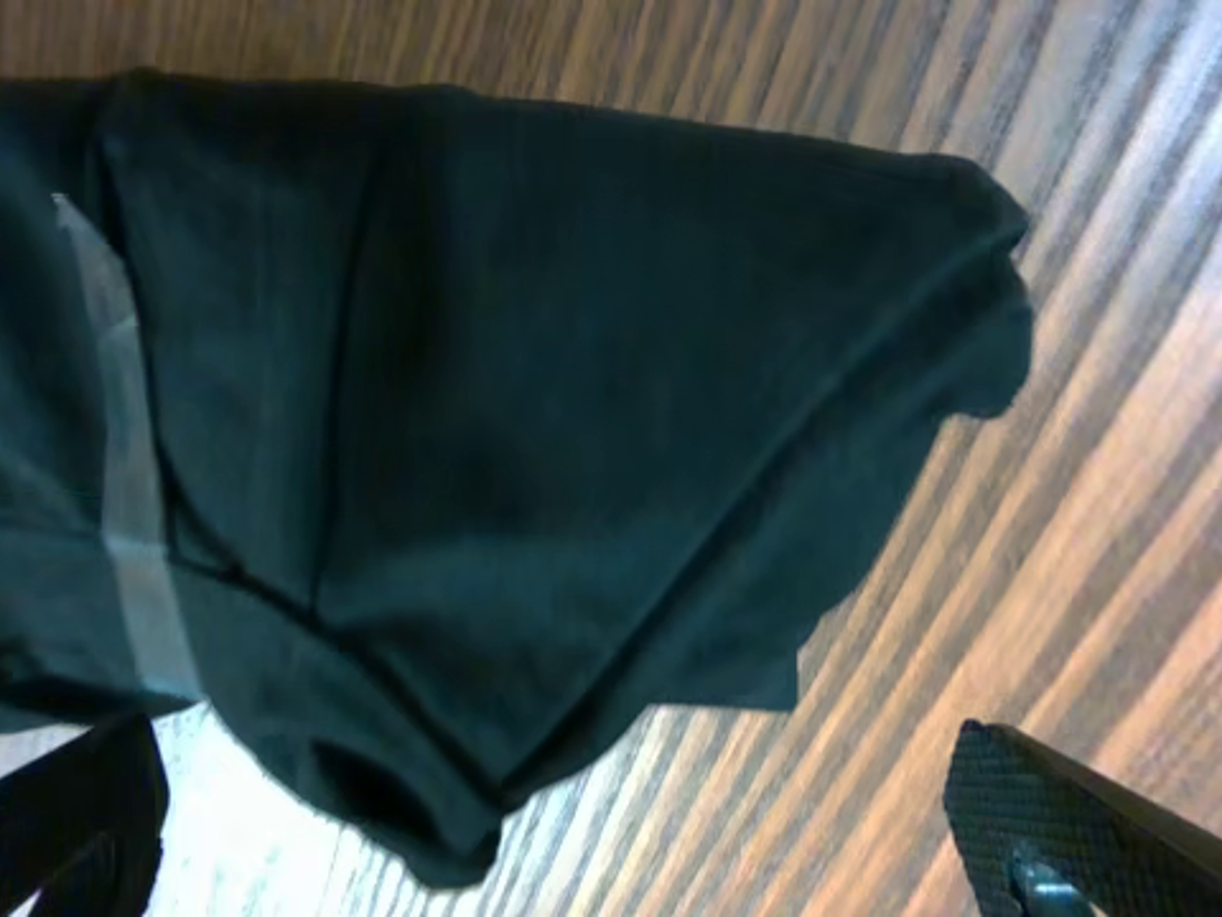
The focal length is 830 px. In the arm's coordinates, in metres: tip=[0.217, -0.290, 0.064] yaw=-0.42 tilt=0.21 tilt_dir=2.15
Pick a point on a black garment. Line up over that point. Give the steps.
Black garment: pixel (568, 347)
Spot straight below the gripper: (646, 511)
Error right in the image ≈ -0.009 m
Error up in the image ≈ 0.040 m
Image right, in the arm's axes = (cos(yaw), sin(yaw)) = (cos(-0.42), sin(-0.42)) = (0.913, -0.408)
Image up, in the arm's axes = (-sin(yaw), cos(yaw)) = (0.408, 0.913)
Move = error right × image right + error up × image up = -0.009 × (0.913, -0.408) + 0.040 × (0.408, 0.913) = (0.008, 0.040) m
New position = tip + move = (0.217, -0.290) + (0.008, 0.040) = (0.225, -0.250) m
Distance to move = √(0.008² + 0.040²) = 0.041 m
Lined up to begin with (within 0.02 m)? 0.041 ≥ 0.02, so no
